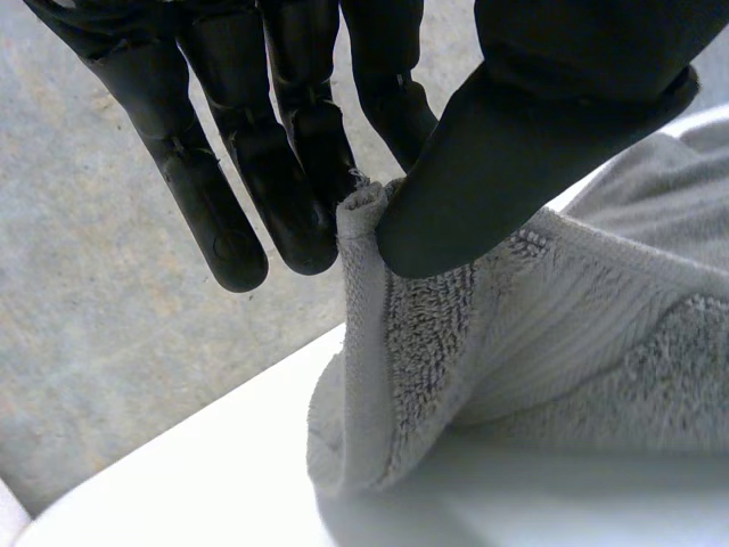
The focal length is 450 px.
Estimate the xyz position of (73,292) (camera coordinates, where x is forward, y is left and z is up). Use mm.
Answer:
(558, 368, -19)

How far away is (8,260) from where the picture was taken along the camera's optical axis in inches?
21.09

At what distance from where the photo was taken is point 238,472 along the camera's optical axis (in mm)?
402

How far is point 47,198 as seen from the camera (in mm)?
547

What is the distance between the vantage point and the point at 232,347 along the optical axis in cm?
62.2

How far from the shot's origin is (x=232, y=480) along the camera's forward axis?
1.292 feet

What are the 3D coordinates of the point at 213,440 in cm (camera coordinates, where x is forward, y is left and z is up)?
(49.5, 16.9, -18.1)

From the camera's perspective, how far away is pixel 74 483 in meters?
0.561

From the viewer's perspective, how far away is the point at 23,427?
0.545 m

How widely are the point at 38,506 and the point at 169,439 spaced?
173 mm

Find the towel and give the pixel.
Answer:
(477, 329)

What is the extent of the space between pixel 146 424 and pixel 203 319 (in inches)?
6.11

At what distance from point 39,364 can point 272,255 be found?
0.317 meters

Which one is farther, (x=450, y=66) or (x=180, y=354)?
(x=450, y=66)

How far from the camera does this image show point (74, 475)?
22.14 inches

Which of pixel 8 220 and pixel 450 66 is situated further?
pixel 450 66

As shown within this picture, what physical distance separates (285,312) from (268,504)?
33.1cm
